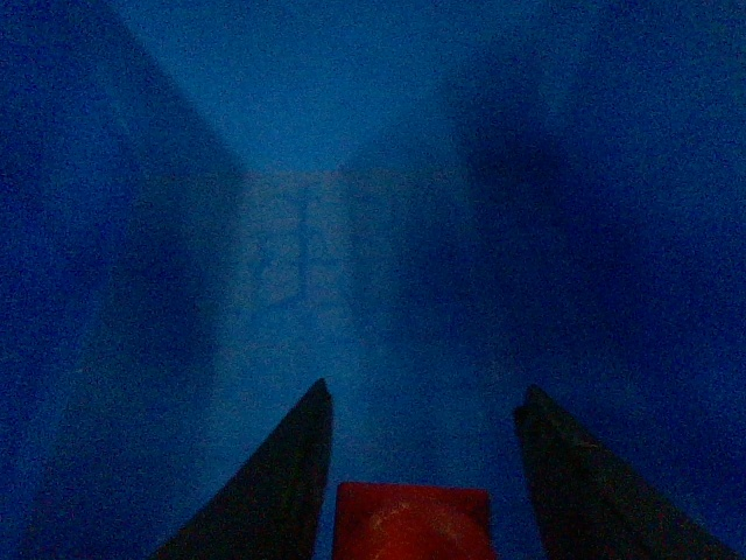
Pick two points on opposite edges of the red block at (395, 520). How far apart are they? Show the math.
True size ≈ 2.9 cm
Edges: (335, 520), (488, 520)
Size in pixels = 488 - 335 = 153 px
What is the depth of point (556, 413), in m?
0.088
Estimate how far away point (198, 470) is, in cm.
22.6
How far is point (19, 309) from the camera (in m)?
0.217
